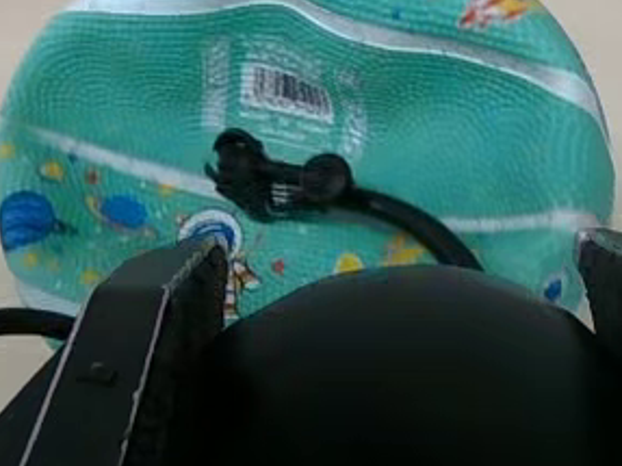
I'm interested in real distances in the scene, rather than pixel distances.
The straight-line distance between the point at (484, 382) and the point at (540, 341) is 0.9 centimetres.
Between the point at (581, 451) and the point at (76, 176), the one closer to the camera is the point at (581, 451).
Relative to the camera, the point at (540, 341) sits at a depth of 7.9 centimetres.
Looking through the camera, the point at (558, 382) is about 7.5 centimetres away.
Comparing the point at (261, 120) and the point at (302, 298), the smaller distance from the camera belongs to the point at (302, 298).
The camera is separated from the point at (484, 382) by 7.4 centimetres.
